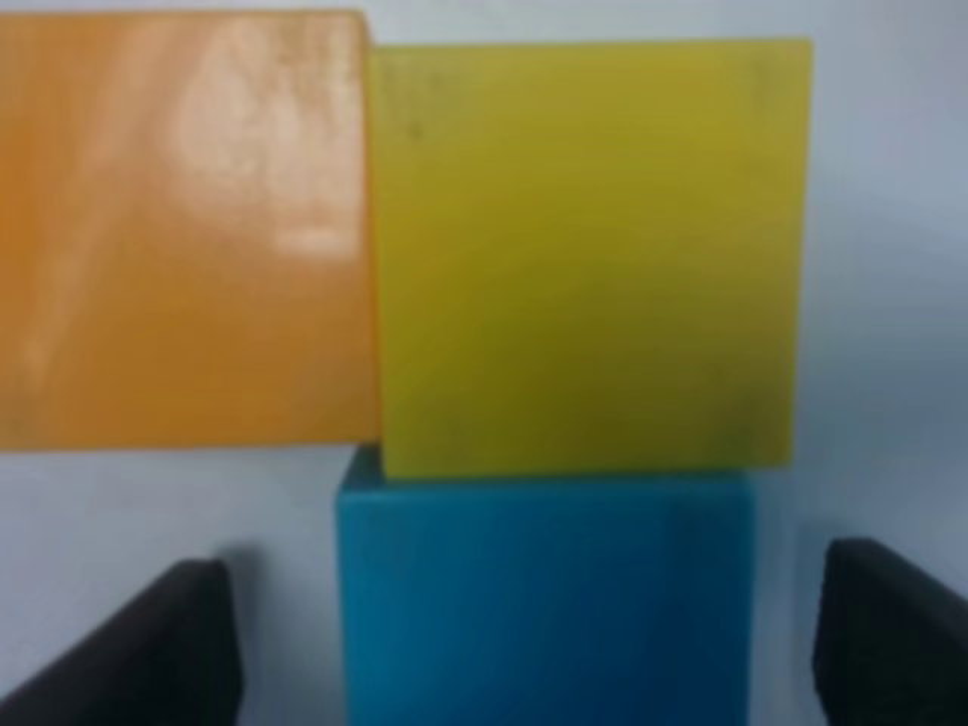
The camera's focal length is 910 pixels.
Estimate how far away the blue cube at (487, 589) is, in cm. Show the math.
Real size ≈ 4.2 cm
Edges: (341, 589), (750, 589)
Apparent size = 750 - 341 = 409 px
Depth = focal length × real size / apparent size = 910 × 4.2 / 409 = 9.3 cm
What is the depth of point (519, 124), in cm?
8.7
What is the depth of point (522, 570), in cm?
9.4
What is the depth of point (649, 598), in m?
0.10
